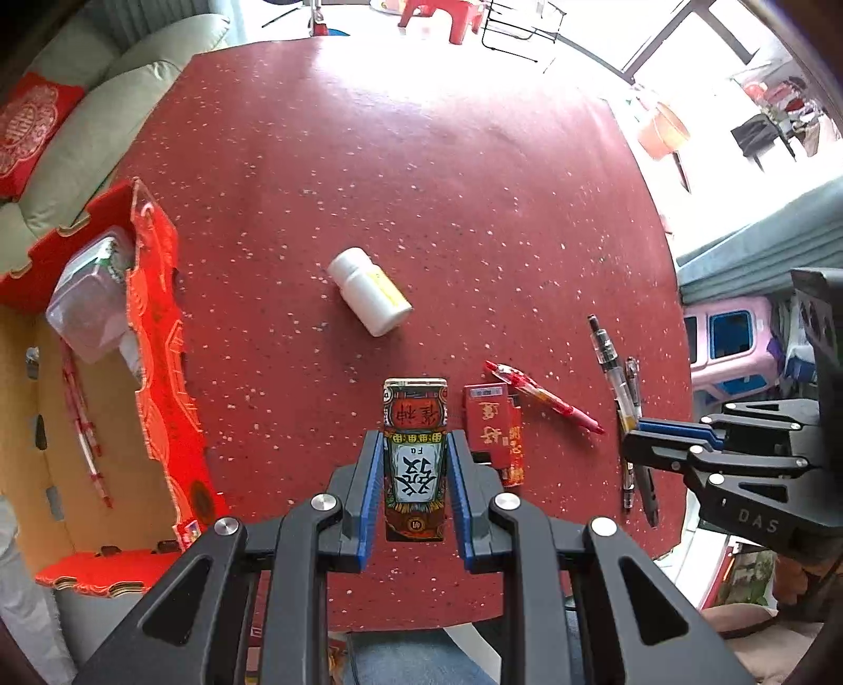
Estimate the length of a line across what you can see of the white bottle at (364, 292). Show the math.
Actual span: about 3.4 cm
Opposite edges: (348, 306), (386, 275)
Apparent span = sqrt((386 - 348)^2 + (306 - 275)^2) = 49 px
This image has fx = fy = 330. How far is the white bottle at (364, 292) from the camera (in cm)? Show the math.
Depth = focal length * actual span / apparent span = 330 * 3.4 / 49 = 22.9 cm
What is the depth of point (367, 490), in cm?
8.6
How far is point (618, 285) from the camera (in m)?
0.30
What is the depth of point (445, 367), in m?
0.25
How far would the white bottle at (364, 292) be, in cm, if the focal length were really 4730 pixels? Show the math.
Depth = focal length * actual span / apparent span = 4730 * 3.4 / 49 = 328.2 cm
